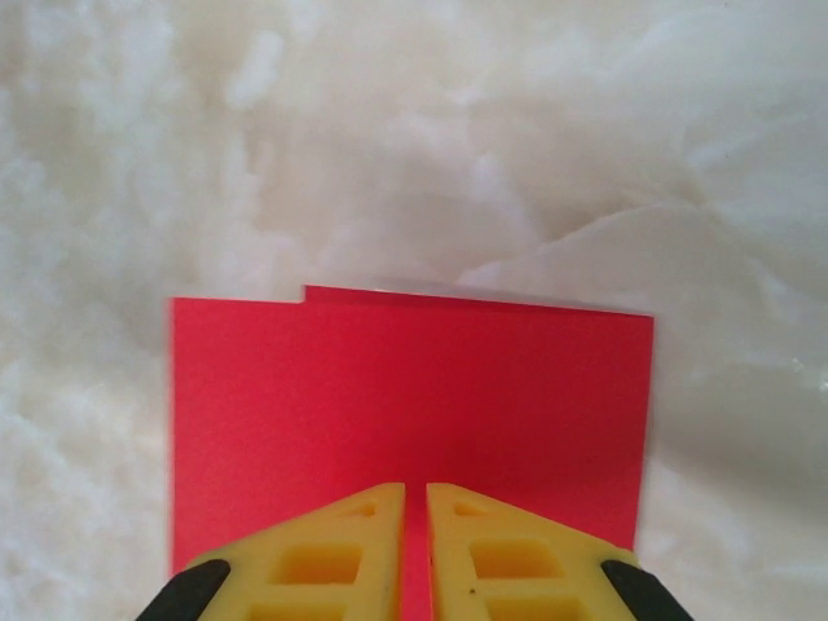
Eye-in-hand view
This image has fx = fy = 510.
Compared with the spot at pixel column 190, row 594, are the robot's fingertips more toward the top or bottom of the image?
top
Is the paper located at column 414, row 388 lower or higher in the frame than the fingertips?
higher
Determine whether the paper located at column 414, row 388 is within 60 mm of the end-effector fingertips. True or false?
true
